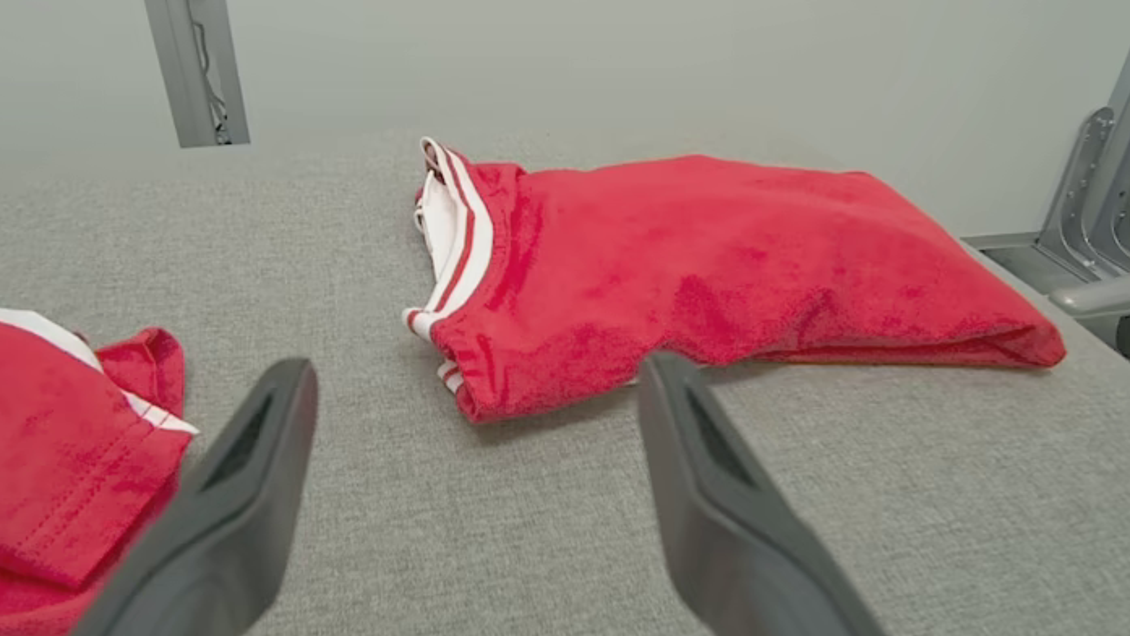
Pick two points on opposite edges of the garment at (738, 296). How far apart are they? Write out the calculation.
Actual size ≈ 22.2 cm
Edge pixels: (435, 278), (1042, 315)
Apparent size = √((1042 − 435)² + (315 − 278)²) = 608 px
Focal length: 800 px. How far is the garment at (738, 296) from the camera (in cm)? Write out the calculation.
Depth = focal length × actual size ÷ apparent size = 800 × 22.2 ÷ 608 = 29.2 cm
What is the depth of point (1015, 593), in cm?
22.0
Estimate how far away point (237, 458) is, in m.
0.090
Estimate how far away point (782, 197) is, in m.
0.331
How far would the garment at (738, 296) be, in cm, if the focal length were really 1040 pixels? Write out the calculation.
Depth = focal length × actual size ÷ apparent size = 1040 × 22.2 ÷ 608 = 38.0 cm
